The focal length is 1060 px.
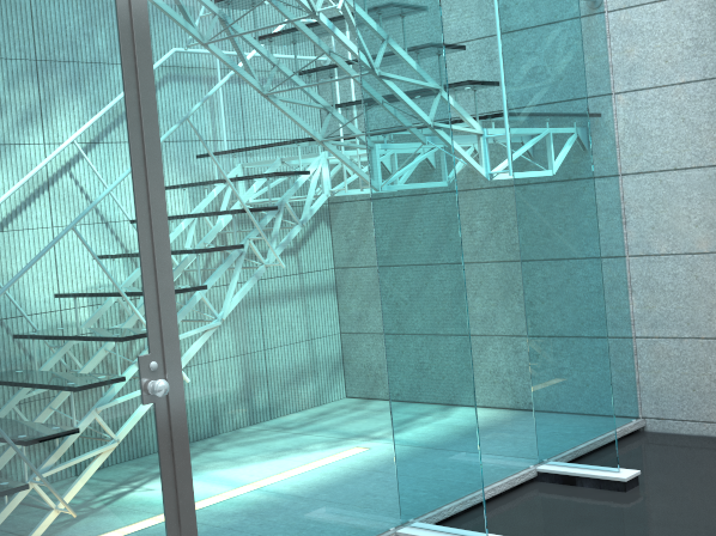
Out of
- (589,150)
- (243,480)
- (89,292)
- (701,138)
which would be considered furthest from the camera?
(701,138)

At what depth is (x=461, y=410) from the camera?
368 centimetres

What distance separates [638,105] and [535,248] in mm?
1130

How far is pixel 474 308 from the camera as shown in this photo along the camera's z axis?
4299 mm

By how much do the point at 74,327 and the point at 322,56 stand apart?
1351 millimetres

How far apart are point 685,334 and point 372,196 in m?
2.07

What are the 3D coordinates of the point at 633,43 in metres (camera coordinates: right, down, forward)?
(1.34, -1.09, 5.13)

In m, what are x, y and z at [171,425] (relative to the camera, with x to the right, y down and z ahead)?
(-0.55, 0.46, 3.13)

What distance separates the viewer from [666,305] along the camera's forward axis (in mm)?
5169

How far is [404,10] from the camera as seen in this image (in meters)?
3.66

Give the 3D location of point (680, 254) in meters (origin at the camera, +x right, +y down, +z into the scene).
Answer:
(1.54, -0.07, 5.10)

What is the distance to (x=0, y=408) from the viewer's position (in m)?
2.73

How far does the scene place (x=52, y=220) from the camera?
2.86 metres

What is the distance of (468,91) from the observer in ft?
14.2

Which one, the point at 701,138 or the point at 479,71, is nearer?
the point at 479,71

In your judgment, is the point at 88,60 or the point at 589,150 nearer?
the point at 88,60

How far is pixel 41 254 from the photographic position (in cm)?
283

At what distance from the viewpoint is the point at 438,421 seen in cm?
375

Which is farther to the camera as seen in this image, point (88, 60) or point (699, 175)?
point (699, 175)

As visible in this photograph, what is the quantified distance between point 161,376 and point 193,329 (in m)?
0.18

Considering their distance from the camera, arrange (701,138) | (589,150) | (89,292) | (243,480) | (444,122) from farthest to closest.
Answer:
(701,138) → (589,150) → (444,122) → (243,480) → (89,292)

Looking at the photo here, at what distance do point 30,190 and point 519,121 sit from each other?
2332 mm

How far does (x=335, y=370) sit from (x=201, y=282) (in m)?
0.67
